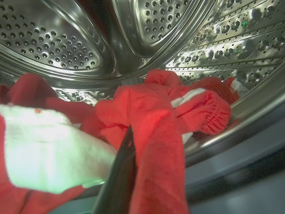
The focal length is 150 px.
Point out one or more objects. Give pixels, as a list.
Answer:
- shiny drum (69, 44)

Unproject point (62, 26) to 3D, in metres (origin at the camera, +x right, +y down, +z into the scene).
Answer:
(-0.157, -0.160, 0.288)

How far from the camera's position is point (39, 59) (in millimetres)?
314

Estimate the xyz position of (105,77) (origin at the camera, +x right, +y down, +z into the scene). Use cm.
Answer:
(-9.4, -7.4, 37.1)

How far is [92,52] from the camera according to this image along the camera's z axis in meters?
0.333

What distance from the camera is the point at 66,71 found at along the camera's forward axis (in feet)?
1.126

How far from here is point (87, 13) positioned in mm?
283

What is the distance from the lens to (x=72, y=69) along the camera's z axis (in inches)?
13.55

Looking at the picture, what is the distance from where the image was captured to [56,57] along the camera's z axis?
12.69 inches

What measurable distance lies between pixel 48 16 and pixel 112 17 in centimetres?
12.1

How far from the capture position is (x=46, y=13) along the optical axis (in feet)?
0.882

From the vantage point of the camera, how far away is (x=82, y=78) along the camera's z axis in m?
0.355
